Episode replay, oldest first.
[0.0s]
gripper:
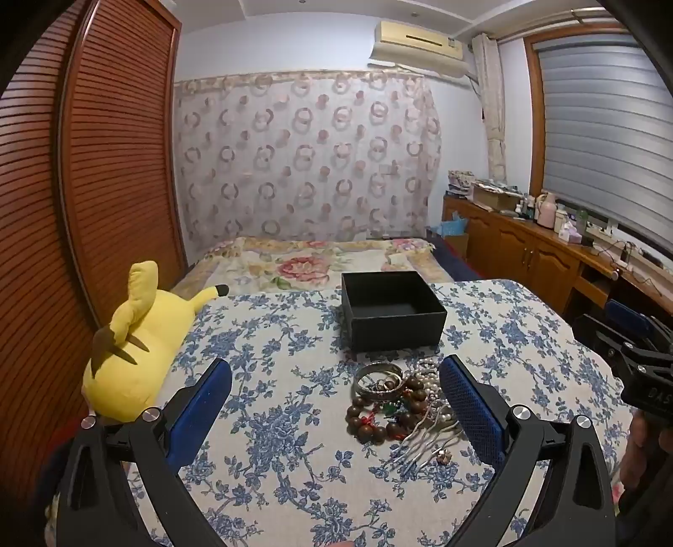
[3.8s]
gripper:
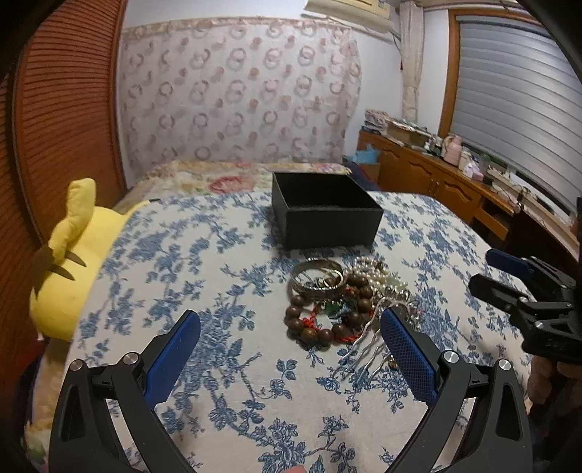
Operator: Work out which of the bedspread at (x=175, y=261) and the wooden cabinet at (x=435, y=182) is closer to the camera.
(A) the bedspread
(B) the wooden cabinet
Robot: A
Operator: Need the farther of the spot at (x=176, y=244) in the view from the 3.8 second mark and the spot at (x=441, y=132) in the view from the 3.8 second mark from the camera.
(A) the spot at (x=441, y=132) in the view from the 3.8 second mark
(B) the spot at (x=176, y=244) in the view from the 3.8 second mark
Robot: A
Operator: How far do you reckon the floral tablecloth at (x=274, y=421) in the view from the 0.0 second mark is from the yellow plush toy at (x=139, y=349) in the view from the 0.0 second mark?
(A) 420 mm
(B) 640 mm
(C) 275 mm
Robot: A
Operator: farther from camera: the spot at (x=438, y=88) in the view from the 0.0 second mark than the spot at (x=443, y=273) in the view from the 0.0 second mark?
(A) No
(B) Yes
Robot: B
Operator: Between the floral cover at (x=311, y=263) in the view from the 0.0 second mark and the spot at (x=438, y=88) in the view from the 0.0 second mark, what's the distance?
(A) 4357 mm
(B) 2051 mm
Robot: B
